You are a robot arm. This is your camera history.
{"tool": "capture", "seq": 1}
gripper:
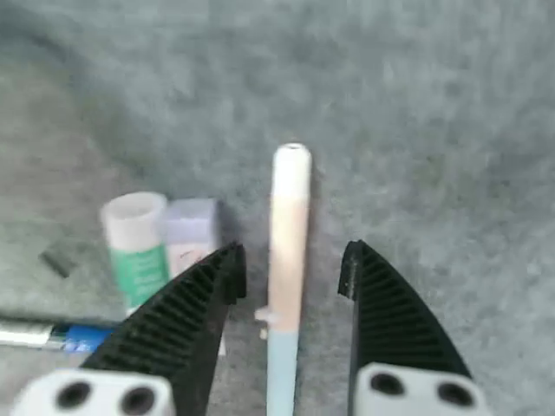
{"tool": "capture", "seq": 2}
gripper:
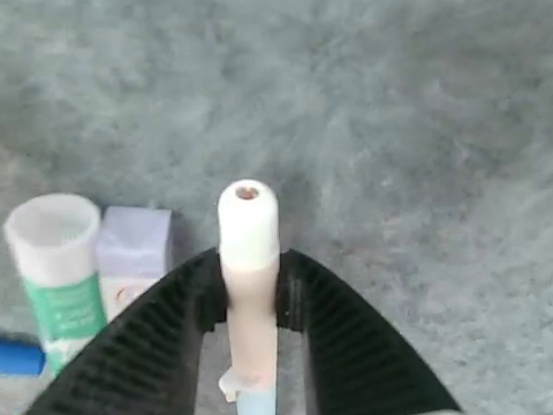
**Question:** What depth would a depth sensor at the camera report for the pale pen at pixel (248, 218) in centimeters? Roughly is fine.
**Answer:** About 11cm.

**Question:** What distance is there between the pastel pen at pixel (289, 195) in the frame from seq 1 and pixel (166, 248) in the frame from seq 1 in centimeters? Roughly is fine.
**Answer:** About 4cm.

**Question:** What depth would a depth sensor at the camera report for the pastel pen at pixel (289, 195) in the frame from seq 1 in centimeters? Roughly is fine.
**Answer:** About 12cm.

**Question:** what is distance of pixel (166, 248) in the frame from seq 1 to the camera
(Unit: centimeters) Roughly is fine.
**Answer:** About 13cm.

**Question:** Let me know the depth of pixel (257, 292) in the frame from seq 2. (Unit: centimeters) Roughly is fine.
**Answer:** About 12cm.

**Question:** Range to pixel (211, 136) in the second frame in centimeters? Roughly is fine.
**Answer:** About 11cm.

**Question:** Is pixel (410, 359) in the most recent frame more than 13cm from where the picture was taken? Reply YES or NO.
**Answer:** NO.

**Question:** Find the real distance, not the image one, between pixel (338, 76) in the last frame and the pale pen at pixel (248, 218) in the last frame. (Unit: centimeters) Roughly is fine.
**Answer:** About 3cm.

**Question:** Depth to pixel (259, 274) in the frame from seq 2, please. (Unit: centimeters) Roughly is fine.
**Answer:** About 12cm.

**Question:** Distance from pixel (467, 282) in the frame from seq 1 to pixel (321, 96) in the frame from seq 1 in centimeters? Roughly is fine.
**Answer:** About 9cm.

